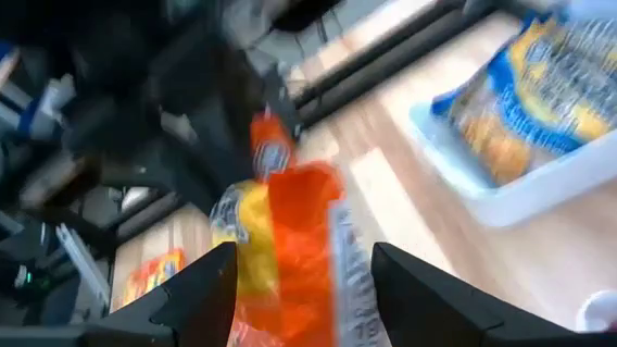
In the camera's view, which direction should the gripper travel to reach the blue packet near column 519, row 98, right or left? right
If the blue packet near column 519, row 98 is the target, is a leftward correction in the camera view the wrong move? yes
